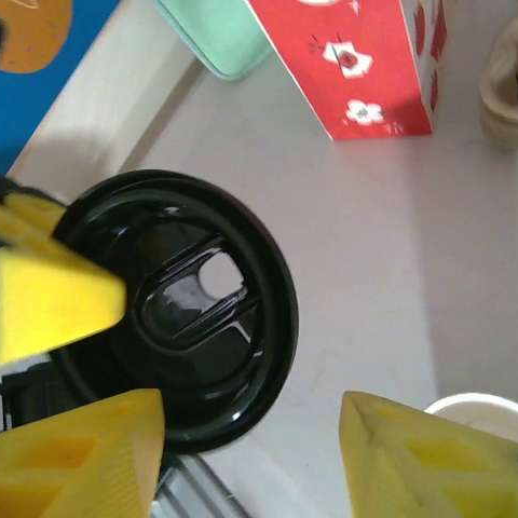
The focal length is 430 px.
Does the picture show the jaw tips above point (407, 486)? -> Yes.
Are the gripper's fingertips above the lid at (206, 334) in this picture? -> No.
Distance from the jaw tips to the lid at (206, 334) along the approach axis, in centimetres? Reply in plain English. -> Projected onto the approach axis, the distance from the fingertips to the lid at (206, 334) comes to 3.9cm.
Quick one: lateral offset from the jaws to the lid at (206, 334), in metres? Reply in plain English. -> The lateral shift required before the jaws line up with the lid at (206, 334) is 0.014m left.
